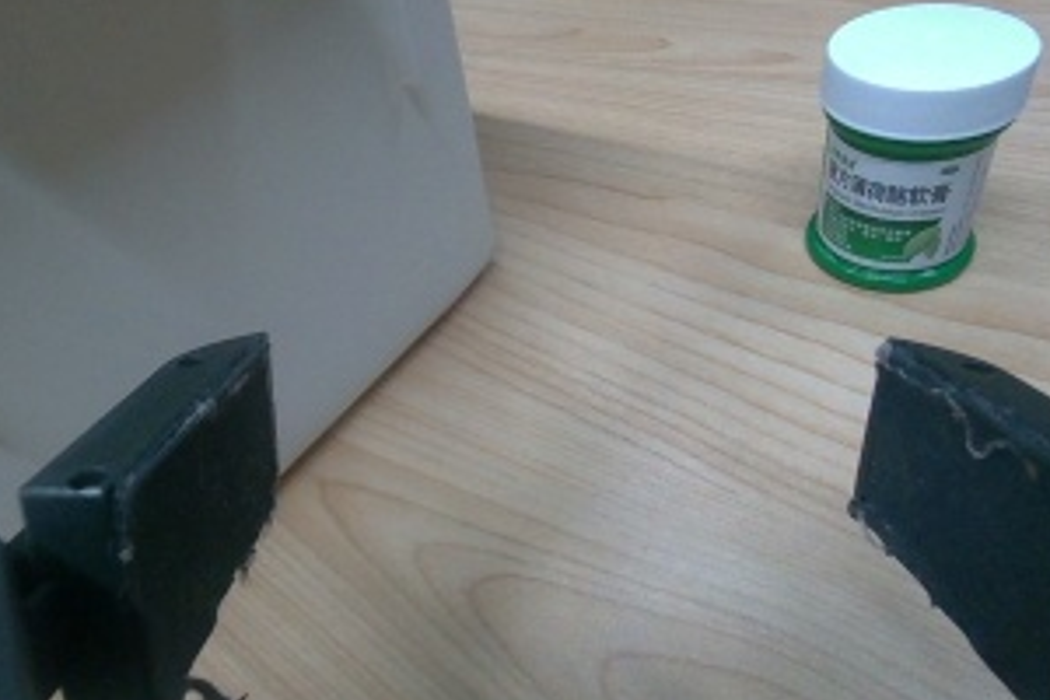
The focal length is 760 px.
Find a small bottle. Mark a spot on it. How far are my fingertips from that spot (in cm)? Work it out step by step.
Where the fingertips would meet: pixel (552, 390), depth: about 11.2 cm
Small bottle: pixel (929, 75), depth: about 15.4 cm
Forward = object depth - fingertip depth = 15.4 - 11.2 = 4.2 cm
Right of the fingertips: about 8.0 cm
Down from the fingertips: about -6.2 cm
Distance = sqrt(forward^2 + right^2 + down^2) = sqrt(4.2^2 + 8.0^2 + (-6.2)^2) = 11.0 cm
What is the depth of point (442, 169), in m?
0.18
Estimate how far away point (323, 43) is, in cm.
14.3
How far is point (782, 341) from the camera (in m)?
0.18
